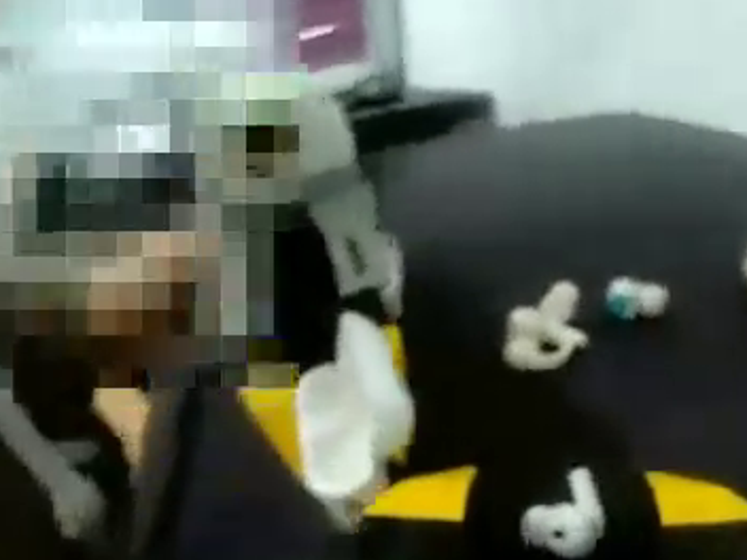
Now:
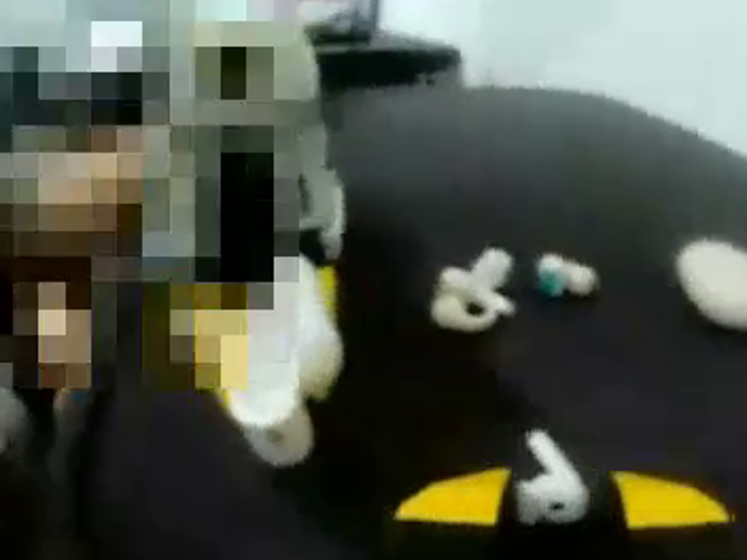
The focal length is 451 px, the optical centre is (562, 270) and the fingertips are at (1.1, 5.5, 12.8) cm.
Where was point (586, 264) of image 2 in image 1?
[655, 283]
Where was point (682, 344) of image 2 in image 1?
out of view
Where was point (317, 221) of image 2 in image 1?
[373, 281]
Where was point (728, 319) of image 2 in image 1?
out of view
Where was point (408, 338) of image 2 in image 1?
[482, 385]
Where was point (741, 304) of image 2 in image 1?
out of view
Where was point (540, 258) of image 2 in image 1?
[608, 285]
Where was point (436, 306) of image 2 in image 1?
[508, 349]
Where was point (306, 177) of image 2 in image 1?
[356, 239]
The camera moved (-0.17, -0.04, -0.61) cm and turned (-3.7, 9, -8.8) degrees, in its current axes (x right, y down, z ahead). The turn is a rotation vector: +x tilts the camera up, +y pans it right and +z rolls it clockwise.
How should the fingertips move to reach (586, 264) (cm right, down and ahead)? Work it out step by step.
Same point in image 1: (655, 283)
Lens distortion: small
With the camera's turn undone = (655, 283) rotated by (3.7, -9, 8.8) degrees = (582, 262)
Shift in x = 582 − 586 = -4 px, too small to triangulate
Depth by eye ≈ 25.2 cm
Right of the camera = (x − centre x) × depth ÷ focal length = (586 − 562) × 25.2 ÷ 451 = 1.3 cm
Down from the camera = (y − centre y) × depth ÷ focal length = (264 − 270) × 25.2 ÷ 451 = -0.3 cm
Offset = (right, down, depth) − fingertips = (1.3, -0.3, 25.2) − (1.1, 5.5, 12.8) = (0.2, -5.8, 12.4) cm
Between the fingers? no
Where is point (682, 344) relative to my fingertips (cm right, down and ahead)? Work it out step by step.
Same point in image 1: out of view, so can't triangulate
Depth by eye ≈ 20.3 cm
Right of the camera ≈ 5.6 cm
Down from the camera ≈ 3.5 cm
Offset = (right, down, depth) − fingertips = (5.6, 3.5, 20.3) − (1.1, 5.5, 12.8) = (4.5, -2.0, 7.5) cm
Between the fingers? no
